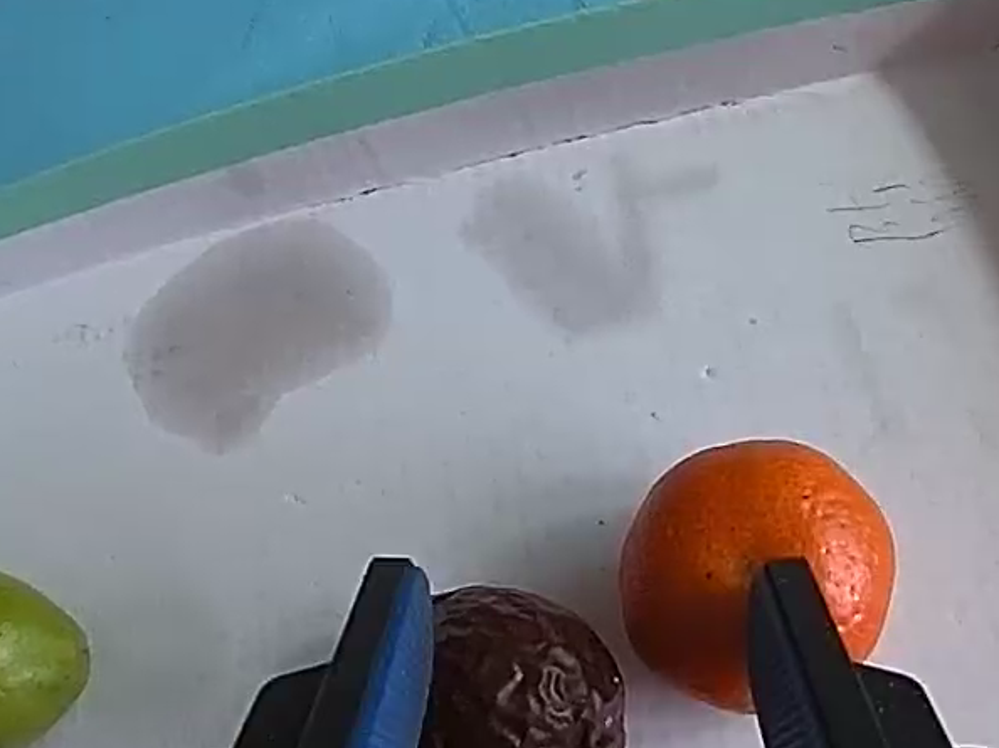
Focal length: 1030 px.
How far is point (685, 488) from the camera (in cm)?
14.4
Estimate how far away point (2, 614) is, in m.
0.155
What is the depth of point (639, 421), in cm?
18.1
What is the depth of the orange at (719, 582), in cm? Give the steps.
Real size ~ 3.9 cm
Edges: (625, 624), (880, 512)
Size in pixels = sqrt((880 - 625)**2 + (624 - 512)**2) = 279 px
Depth = focal length * real size / size in pixels = 1030 * 3.9 / 279 = 14.4 cm
